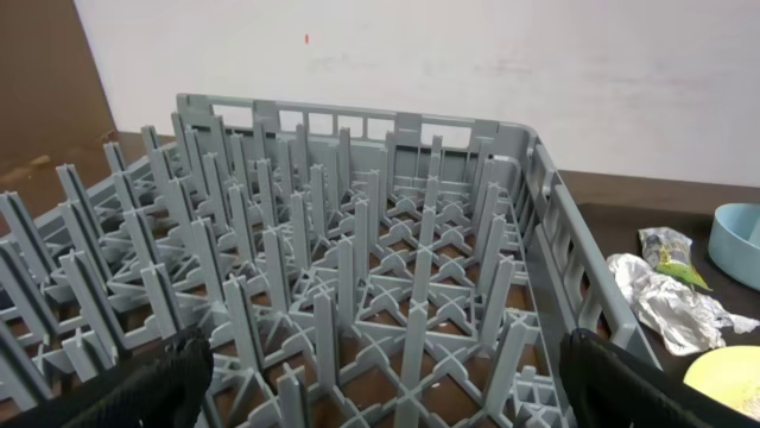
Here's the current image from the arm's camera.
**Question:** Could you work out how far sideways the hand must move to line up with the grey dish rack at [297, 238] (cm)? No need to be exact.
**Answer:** For the grey dish rack: 7 centimeters to the left.

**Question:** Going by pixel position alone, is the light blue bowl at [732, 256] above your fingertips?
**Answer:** Yes.

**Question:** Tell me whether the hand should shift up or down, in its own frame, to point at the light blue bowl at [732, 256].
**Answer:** For pointing at the light blue bowl at [732, 256], the required vertical shift in the tool frame is down.

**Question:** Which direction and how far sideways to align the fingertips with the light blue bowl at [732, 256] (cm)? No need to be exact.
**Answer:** About 34 centimeters to the right, I think.

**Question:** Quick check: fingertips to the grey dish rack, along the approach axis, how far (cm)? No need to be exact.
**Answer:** 22 centimeters ahead.

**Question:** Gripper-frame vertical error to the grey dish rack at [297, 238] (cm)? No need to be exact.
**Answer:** In the gripper frame, the vertical correction needed to align with the grey dish rack at [297, 238] is 9 centimeters down.

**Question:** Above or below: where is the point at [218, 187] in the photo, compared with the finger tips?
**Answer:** The point at [218, 187] appears above the finger tips in the photo.

